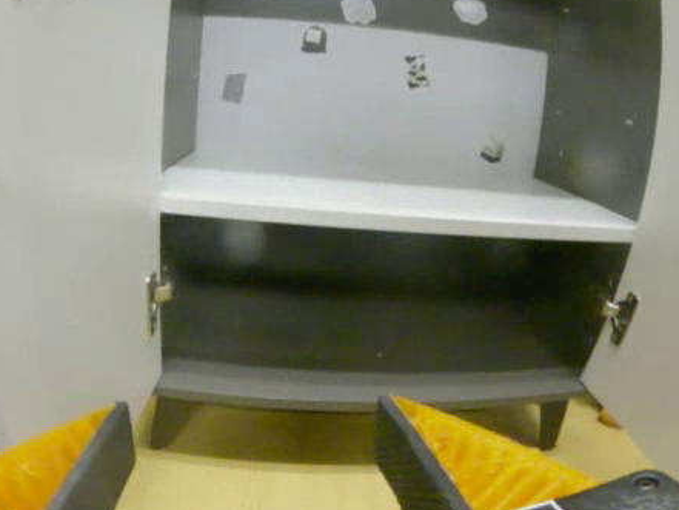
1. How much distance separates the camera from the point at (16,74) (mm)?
That's 139mm.
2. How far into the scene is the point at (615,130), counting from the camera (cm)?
The depth is 47.6cm.
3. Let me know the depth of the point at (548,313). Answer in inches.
22.2in.
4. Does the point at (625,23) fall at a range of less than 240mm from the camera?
No
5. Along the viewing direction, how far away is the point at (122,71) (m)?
Its depth is about 0.246m.
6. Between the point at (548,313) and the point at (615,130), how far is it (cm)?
Around 25.4cm.
